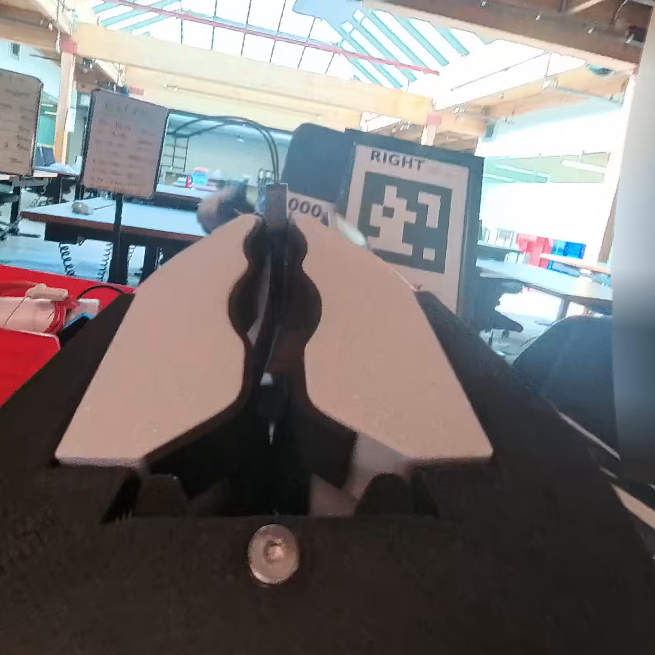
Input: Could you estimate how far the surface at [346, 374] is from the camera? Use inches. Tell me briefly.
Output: From the viewpoint of this photo, the surface at [346, 374] is 3.1in away.
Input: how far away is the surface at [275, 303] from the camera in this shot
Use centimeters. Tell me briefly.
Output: From where the picture was taken, the surface at [275, 303] is about 12.4cm away.
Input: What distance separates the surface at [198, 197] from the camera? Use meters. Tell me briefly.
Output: The surface at [198, 197] lies at roughly 2.764m from the camera.
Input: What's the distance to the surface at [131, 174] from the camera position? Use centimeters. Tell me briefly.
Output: The camera is separated from the surface at [131, 174] by 138.3cm.
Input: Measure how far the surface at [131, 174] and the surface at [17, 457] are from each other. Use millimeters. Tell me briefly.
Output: The surface at [17, 457] lies at a distance from the surface at [131, 174] of about 1569mm.
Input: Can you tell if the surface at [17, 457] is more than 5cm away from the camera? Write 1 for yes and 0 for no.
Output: 1
